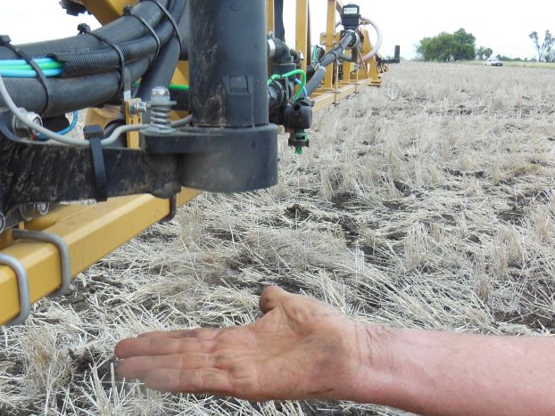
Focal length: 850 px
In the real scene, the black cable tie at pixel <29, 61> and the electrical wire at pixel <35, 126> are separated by 12.8 centimetres, point to point.
